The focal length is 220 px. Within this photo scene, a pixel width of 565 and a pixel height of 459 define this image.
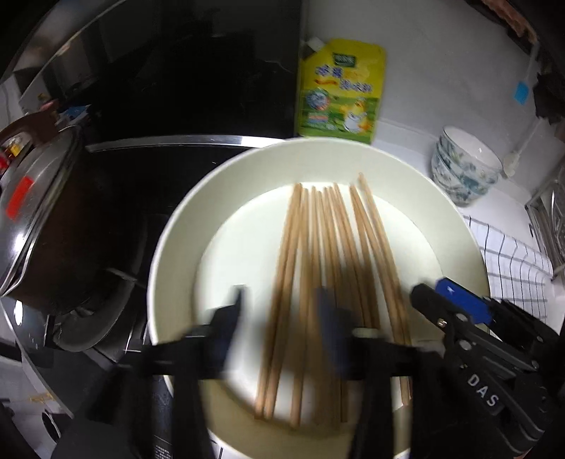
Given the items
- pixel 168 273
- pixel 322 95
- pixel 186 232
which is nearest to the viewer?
pixel 168 273

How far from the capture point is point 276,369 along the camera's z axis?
15.3cm

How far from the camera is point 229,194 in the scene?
0.202m

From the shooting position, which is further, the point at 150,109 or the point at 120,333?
the point at 150,109

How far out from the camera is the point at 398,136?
1.059ft

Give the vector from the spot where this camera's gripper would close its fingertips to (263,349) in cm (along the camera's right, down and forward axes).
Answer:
(-1.5, 5.9, 3.2)

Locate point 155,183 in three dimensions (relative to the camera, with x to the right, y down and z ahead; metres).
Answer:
(-0.192, -0.080, 0.280)

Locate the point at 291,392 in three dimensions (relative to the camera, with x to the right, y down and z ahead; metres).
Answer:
(0.008, 0.128, 0.144)

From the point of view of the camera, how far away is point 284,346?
163mm

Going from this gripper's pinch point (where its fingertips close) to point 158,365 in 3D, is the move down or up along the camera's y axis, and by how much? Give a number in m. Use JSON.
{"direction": "down", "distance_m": 0.017}

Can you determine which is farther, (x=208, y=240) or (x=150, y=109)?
(x=150, y=109)

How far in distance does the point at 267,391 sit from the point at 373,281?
13.8 cm

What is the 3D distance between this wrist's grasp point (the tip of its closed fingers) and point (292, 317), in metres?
0.058

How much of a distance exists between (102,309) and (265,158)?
0.761 feet

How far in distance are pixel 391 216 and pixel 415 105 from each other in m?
0.226

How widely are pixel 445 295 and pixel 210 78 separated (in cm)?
36.3

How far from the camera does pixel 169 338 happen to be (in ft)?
0.413

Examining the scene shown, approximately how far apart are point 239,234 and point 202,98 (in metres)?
0.220

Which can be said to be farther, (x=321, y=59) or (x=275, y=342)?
(x=321, y=59)

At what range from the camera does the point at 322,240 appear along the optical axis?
0.213 meters

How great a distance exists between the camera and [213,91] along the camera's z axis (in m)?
0.246

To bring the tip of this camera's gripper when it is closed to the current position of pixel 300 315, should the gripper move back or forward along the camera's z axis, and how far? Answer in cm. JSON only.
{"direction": "forward", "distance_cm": 4.6}

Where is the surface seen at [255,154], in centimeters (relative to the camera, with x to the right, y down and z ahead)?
(-2.5, -7.8, 19.3)

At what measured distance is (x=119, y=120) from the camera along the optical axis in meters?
0.292

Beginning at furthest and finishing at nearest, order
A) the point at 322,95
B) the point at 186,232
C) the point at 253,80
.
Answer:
the point at 322,95, the point at 253,80, the point at 186,232

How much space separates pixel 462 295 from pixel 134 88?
497mm

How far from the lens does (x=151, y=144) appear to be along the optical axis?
32.8 cm
